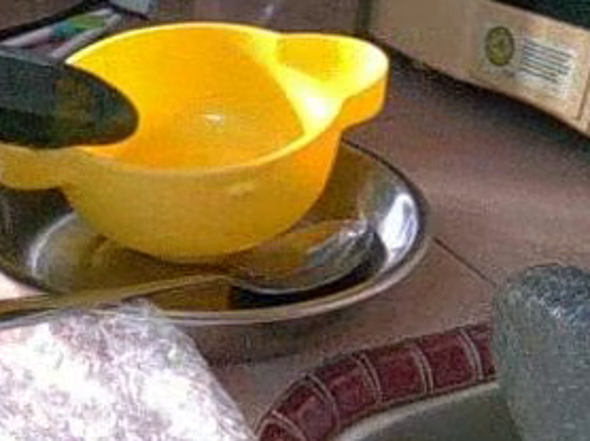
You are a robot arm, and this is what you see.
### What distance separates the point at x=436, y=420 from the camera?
Estimated at 279 mm.

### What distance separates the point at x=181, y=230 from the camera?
Estimated at 266 mm.

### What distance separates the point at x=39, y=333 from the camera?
Estimated at 213 mm.

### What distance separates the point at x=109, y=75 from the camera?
Estimated at 316 mm.

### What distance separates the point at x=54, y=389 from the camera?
Estimated at 195 mm.

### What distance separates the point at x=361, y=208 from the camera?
Estimated at 322 mm.

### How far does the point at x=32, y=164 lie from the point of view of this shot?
It's about 253 mm away.

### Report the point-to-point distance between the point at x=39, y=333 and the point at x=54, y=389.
~22 mm

